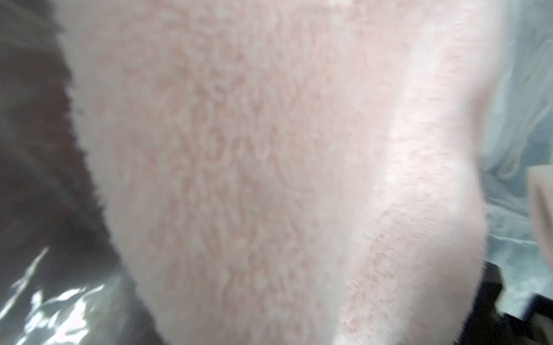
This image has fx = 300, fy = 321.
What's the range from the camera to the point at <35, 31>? ~8.0 cm
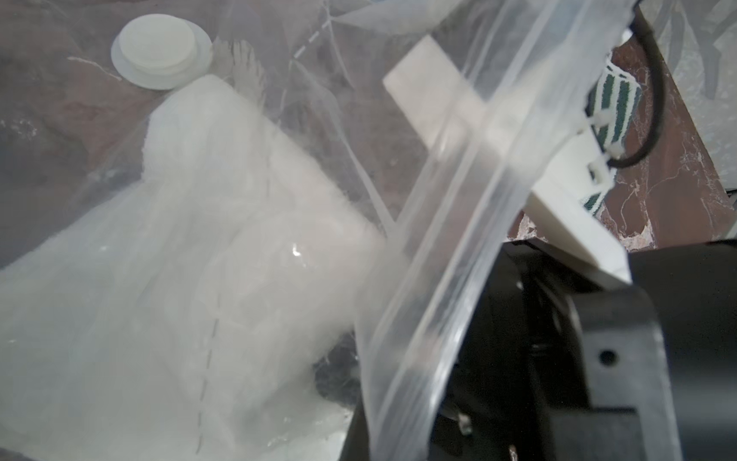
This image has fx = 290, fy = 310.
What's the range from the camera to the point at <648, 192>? ~33.4 cm
